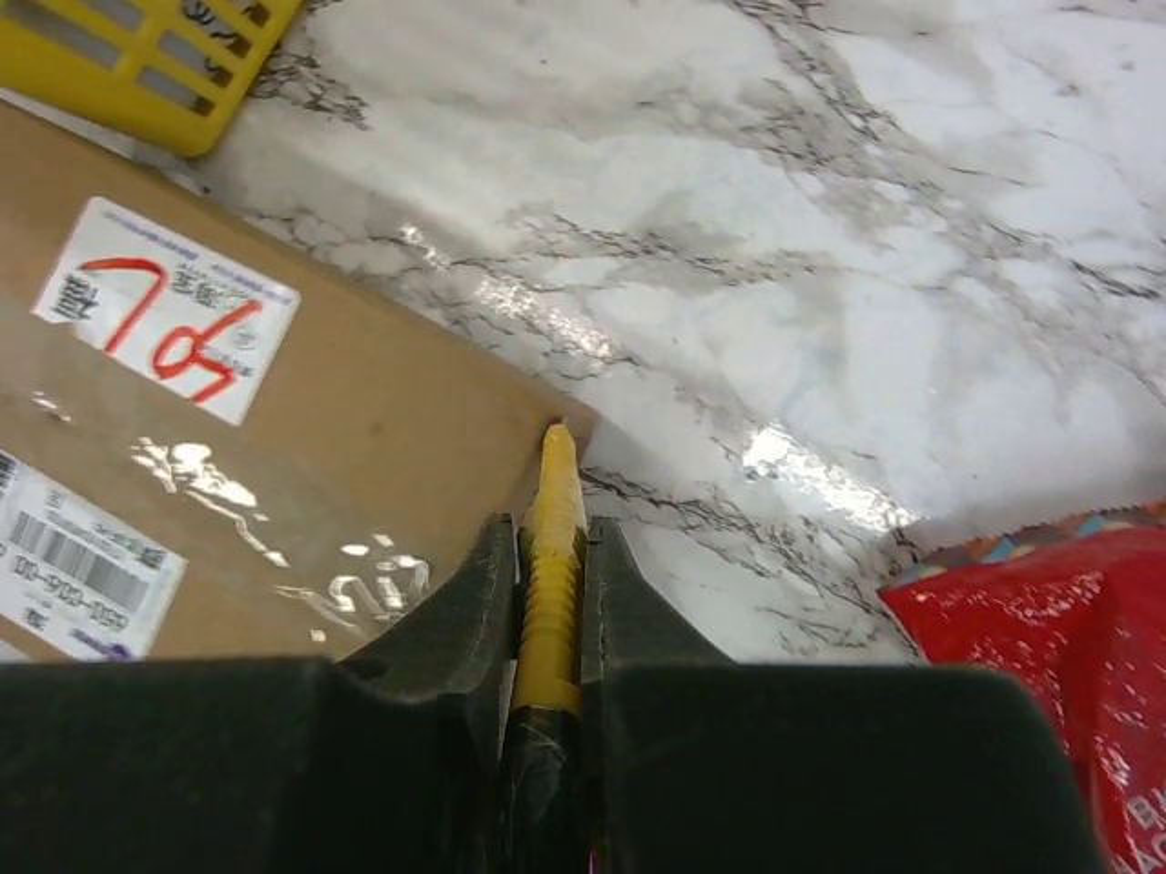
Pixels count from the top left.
### Does the white label near 192,319 fit in 9.9 cm of space side to side?
yes

### Estimate depth: the box. Answer in centimetres.
21 cm

### The box near 257,456 from the white label near 192,319, distance in centimetres?
4 cm

### What is the distance between the camera and the white label near 192,319 in centimetres?
21 cm

